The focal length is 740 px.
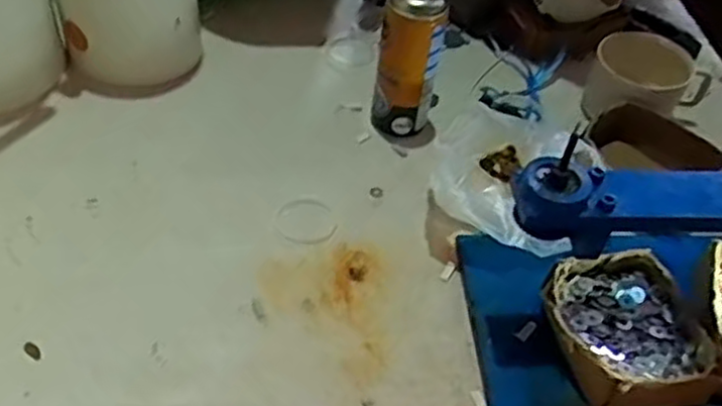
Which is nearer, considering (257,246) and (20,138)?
(257,246)

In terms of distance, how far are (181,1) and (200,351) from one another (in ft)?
1.41

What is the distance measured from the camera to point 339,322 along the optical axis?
2.186 ft

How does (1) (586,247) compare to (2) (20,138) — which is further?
(2) (20,138)

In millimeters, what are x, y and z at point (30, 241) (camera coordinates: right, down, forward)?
(-318, 37, 702)

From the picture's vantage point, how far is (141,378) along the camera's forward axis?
60.8 centimetres

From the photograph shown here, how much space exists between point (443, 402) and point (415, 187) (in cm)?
25.2

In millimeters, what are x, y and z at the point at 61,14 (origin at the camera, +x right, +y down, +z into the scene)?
(-343, -215, 838)

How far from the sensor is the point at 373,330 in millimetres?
661

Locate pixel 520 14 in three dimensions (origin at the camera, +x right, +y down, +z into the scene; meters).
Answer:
(0.209, -0.245, 0.966)

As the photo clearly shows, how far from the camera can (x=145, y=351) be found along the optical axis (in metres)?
0.62

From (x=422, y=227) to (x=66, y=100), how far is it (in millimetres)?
435

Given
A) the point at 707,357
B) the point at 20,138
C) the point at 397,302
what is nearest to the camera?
the point at 707,357

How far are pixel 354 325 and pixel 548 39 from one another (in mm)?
502

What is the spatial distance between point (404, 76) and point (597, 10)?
0.27 meters

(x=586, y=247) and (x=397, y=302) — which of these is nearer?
(x=586, y=247)

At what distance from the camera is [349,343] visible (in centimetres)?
64.9

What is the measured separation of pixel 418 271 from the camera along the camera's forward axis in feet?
2.33

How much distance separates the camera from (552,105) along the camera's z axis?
0.91m

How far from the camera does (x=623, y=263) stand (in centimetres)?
66.4

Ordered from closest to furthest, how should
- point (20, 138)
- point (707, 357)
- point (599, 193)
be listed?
point (599, 193) < point (707, 357) < point (20, 138)

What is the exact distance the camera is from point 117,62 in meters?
0.87

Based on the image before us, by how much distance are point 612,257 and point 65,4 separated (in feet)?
2.11
